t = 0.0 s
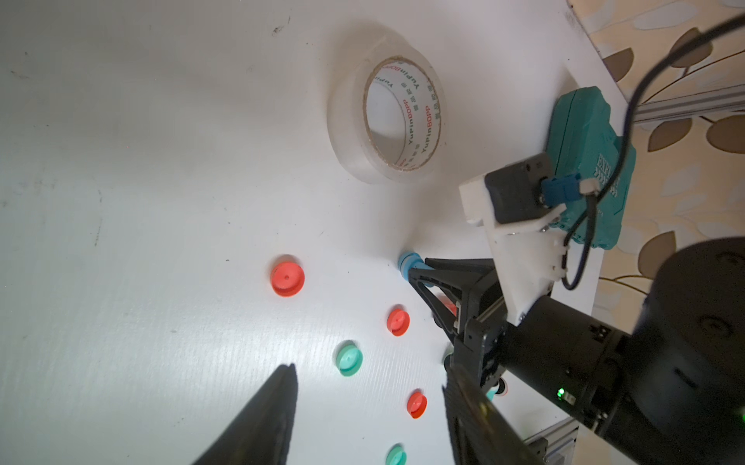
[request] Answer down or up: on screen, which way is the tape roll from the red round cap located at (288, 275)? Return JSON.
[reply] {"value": "up"}
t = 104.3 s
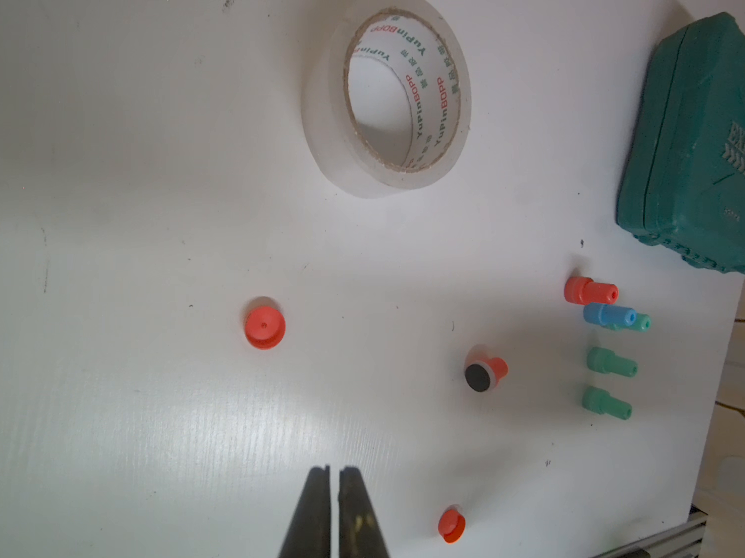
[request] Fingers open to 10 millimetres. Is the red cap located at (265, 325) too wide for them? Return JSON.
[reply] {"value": true}
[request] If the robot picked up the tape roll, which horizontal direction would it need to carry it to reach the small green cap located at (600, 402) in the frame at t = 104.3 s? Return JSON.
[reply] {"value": "right"}
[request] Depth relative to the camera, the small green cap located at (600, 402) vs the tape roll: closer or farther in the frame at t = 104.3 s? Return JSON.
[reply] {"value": "farther"}
